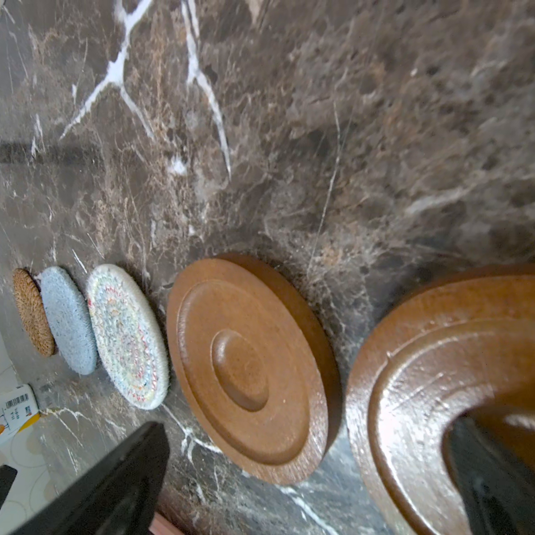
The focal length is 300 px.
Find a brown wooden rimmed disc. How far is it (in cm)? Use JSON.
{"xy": [252, 357], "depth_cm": 14.3}
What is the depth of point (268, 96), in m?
0.11
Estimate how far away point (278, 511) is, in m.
0.17
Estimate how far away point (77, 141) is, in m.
0.21
